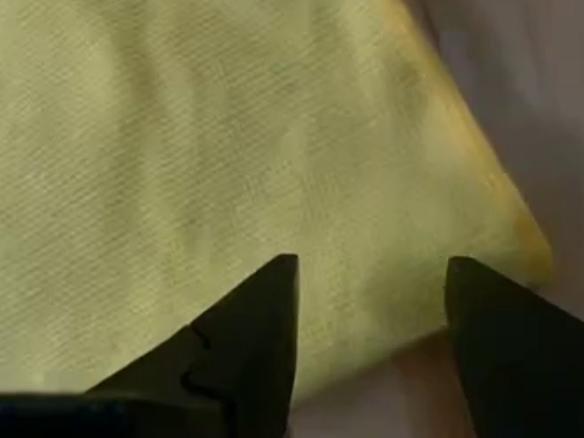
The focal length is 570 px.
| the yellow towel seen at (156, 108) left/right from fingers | Left by 5 cm. |
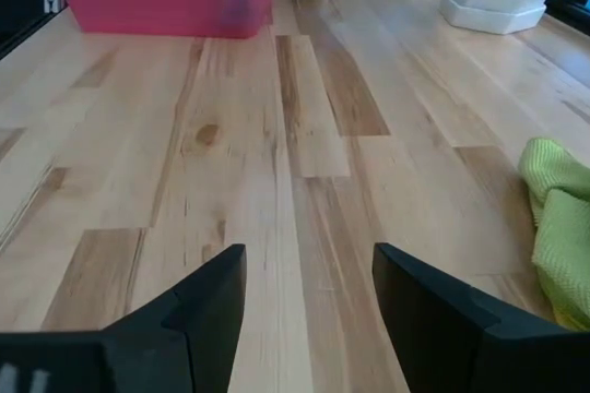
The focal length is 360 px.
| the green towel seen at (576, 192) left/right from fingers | Right by 17 cm. |
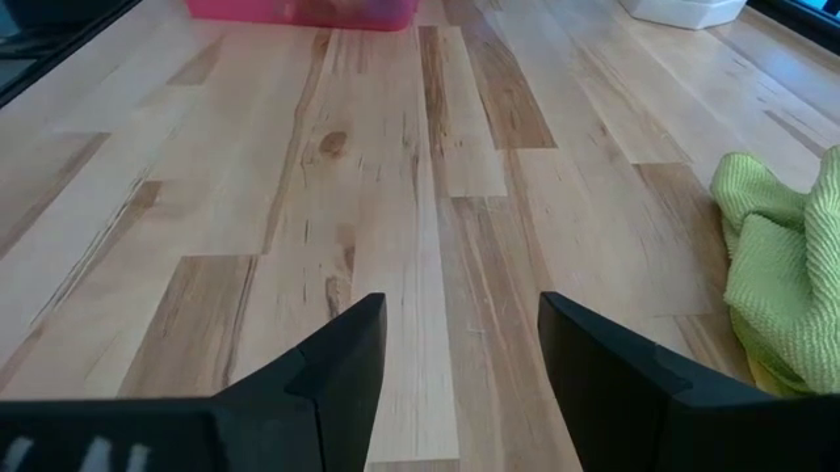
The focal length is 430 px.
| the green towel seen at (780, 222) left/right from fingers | Right by 16 cm. |
